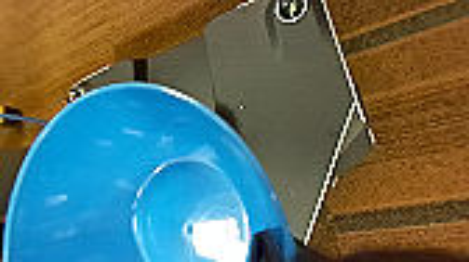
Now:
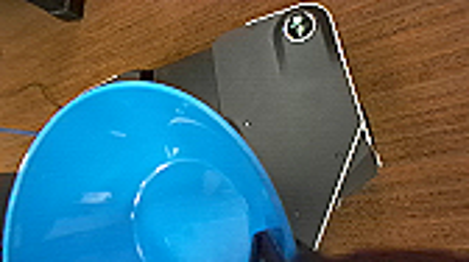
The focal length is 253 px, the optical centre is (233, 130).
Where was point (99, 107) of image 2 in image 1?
on the gripper
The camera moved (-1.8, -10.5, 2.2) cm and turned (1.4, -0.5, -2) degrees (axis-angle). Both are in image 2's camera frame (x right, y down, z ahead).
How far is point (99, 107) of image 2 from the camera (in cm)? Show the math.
In image 1: it moves with the camera, so can't triangulate
Estimated depth ≈ 15.8 cm
